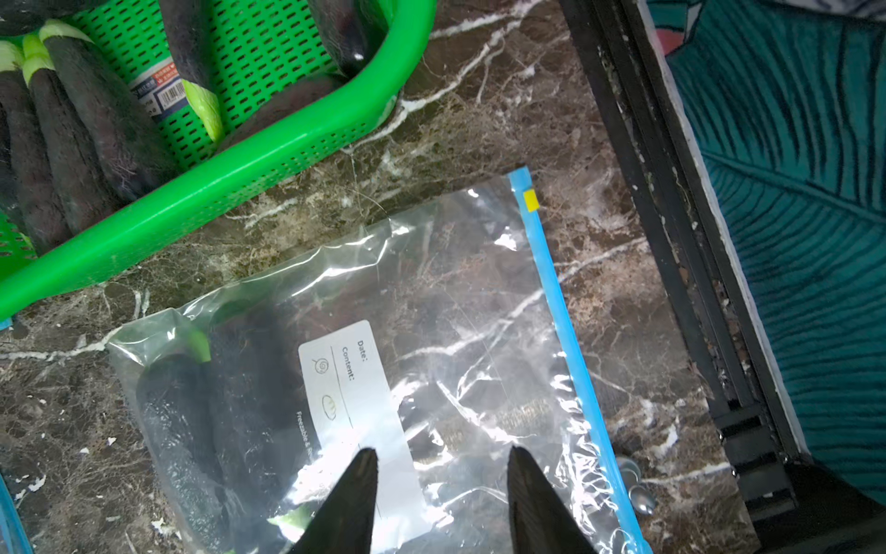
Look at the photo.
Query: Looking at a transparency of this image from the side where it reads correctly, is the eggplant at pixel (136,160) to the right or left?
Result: left
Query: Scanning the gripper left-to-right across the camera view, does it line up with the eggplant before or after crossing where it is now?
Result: before
